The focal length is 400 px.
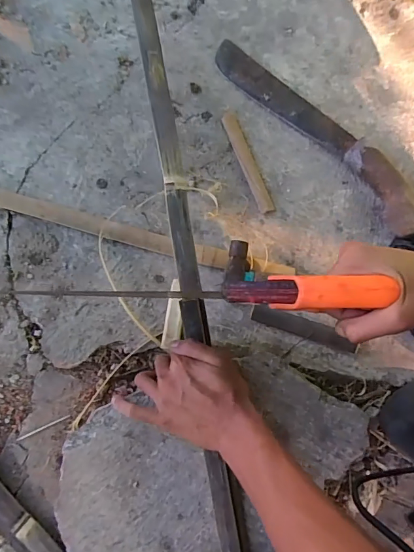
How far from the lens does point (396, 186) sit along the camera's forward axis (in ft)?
1.795

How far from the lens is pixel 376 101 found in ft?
2.042

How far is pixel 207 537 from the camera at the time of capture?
1.421ft

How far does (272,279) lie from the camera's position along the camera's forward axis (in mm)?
353

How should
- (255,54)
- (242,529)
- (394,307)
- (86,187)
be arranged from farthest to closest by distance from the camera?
(255,54)
(86,187)
(242,529)
(394,307)

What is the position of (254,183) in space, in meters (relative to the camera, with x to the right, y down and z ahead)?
(0.067, -0.129, 0.578)

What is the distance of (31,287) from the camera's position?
1.792 ft

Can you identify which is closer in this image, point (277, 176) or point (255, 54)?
point (277, 176)

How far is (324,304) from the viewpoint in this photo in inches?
13.11

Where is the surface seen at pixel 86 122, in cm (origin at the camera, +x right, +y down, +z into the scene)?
(-17.7, -22.5, 61.8)

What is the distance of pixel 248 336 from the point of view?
52.5 centimetres

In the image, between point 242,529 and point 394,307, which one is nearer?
point 394,307

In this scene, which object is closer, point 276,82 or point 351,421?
point 351,421

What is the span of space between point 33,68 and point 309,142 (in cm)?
43.5

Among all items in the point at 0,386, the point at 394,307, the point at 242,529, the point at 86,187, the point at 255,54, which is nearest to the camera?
the point at 394,307

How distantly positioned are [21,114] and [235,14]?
0.366m

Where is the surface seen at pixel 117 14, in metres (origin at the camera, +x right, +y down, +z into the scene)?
(-0.142, -0.415, 0.679)

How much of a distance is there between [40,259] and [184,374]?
10.77 inches

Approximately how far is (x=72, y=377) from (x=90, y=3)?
59.0 cm

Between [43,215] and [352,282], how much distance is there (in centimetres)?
42.7

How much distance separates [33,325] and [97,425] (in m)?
0.173

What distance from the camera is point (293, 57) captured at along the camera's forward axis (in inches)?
25.50

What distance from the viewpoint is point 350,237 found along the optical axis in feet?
1.855
